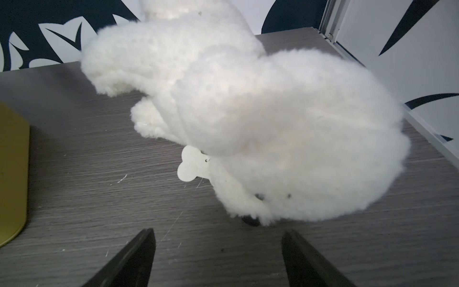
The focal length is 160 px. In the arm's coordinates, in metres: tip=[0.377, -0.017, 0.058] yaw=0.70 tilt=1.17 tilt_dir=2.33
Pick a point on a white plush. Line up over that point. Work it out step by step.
White plush: at (248, 111)
Where the gripper would land: (229, 250)
Gap right in the picture ≈ 0.018 m
Gap up in the picture ≈ 0.033 m
Picture right, in the arm's axes = (cos(yaw), sin(yaw)) = (cos(0.70), sin(0.70)) = (0.765, 0.644)
Picture up, in the arm's axes = (-sin(yaw), cos(yaw)) = (-0.644, 0.765)
Move = gap right × picture right + gap up × picture up = 0.018 × (0.765, 0.644) + 0.033 × (-0.644, 0.765) = (-0.007, 0.037) m
New position = tip + move = (0.377, -0.017) + (-0.007, 0.037) = (0.370, 0.020) m
Length of the move = √((-0.007)² + 0.037²) = 0.038 m
Lined up before moving (within 0.02 m)? 0.038 ≥ 0.02, so no
